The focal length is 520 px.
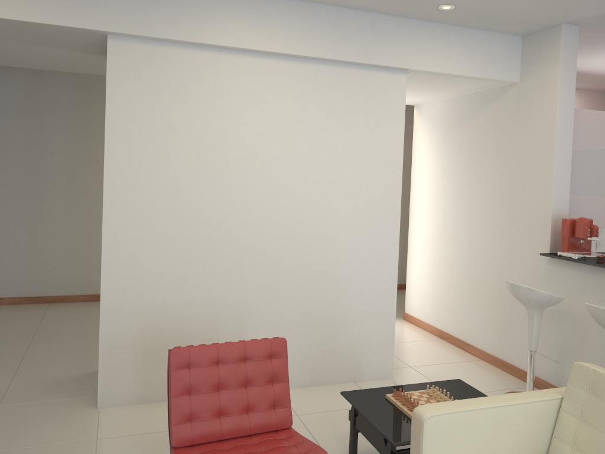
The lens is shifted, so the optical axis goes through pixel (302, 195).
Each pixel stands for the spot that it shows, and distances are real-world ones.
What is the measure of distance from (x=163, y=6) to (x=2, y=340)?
382 cm

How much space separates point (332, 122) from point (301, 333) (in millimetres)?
1804

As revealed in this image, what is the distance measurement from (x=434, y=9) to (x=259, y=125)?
1719 millimetres

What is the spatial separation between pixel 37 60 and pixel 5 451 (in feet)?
10.8

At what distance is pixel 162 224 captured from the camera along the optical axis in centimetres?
399

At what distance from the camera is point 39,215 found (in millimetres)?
6811

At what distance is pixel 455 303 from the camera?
19.0 feet

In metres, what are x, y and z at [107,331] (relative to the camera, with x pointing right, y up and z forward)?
(-1.45, -1.01, 3.89)

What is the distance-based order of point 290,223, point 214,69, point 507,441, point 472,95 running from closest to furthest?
point 507,441 < point 214,69 < point 290,223 < point 472,95

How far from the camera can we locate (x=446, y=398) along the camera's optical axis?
3.14 metres

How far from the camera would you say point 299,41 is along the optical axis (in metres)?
4.20

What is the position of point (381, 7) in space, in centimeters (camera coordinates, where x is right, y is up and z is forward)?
(65, 154, 429)

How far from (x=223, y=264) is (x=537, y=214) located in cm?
282

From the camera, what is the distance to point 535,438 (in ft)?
8.35

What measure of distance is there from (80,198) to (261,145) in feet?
12.6

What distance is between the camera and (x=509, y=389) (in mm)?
4574

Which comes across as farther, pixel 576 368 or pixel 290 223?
pixel 290 223

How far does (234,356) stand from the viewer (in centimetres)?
297

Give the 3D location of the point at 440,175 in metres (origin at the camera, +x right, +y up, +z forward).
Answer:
(1.61, 0.24, 6.12)

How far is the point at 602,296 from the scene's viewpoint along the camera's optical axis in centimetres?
405

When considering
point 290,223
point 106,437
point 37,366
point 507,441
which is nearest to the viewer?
point 507,441

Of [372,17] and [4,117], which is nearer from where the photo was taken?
[372,17]

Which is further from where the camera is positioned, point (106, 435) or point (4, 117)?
point (4, 117)
